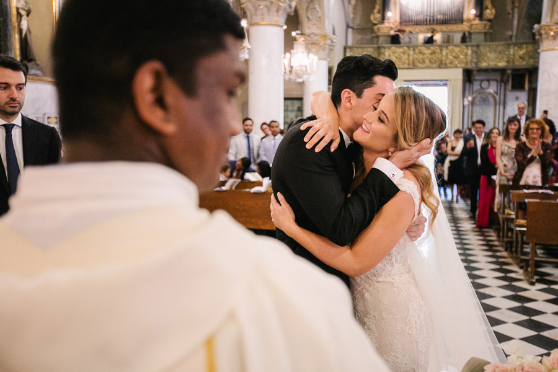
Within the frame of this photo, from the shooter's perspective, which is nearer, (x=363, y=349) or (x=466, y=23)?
(x=363, y=349)

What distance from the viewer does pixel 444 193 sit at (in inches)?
554

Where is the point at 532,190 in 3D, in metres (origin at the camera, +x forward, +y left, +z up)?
(6.29, -3.33, -0.06)

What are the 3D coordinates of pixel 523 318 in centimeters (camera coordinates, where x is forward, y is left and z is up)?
(461, -235, -127)

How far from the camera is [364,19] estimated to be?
2027 cm

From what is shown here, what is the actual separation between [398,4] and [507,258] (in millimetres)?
15854

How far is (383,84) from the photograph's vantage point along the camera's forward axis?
87.3 inches

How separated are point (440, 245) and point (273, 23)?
6962mm

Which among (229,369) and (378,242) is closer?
(229,369)

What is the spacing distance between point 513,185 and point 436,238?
5160mm

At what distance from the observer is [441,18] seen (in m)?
19.8

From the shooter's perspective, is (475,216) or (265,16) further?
(475,216)

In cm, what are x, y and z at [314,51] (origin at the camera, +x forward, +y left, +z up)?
(1391, -104, 390)

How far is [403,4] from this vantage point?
20125 mm

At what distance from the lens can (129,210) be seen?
529 mm

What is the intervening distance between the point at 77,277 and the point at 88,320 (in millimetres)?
45

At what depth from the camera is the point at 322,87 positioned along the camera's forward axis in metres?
13.2

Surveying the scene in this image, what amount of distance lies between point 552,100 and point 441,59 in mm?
6556

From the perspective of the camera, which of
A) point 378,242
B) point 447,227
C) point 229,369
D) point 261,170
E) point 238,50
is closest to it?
point 229,369

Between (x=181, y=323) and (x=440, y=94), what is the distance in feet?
66.3

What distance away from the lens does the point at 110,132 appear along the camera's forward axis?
601mm

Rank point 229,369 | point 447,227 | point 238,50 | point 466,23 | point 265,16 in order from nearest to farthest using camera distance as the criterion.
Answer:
1. point 229,369
2. point 238,50
3. point 447,227
4. point 265,16
5. point 466,23

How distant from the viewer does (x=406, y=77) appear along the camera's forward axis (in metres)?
18.8
